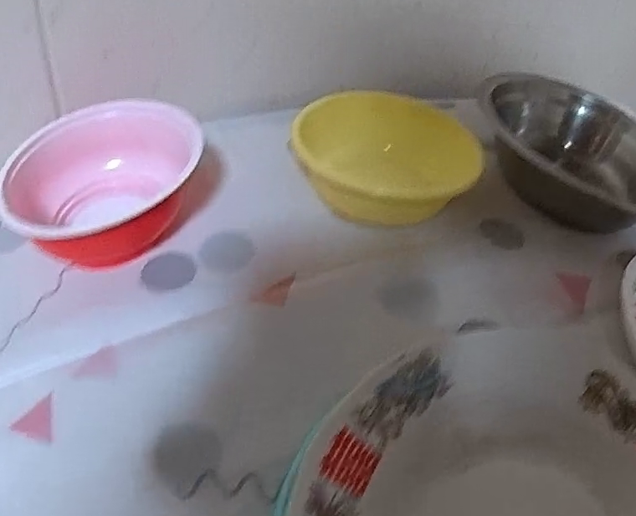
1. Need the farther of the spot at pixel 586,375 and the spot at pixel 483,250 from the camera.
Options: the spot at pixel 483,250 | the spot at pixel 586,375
the spot at pixel 483,250
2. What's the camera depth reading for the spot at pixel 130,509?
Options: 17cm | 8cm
17cm
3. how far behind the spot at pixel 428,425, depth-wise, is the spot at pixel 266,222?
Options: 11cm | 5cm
11cm
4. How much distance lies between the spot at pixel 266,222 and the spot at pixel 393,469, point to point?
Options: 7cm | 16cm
16cm
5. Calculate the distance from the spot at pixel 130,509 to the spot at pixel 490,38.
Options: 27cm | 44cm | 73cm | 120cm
44cm
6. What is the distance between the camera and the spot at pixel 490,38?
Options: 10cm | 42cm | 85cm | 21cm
42cm
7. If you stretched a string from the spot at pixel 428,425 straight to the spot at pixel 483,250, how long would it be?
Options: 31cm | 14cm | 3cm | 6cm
14cm
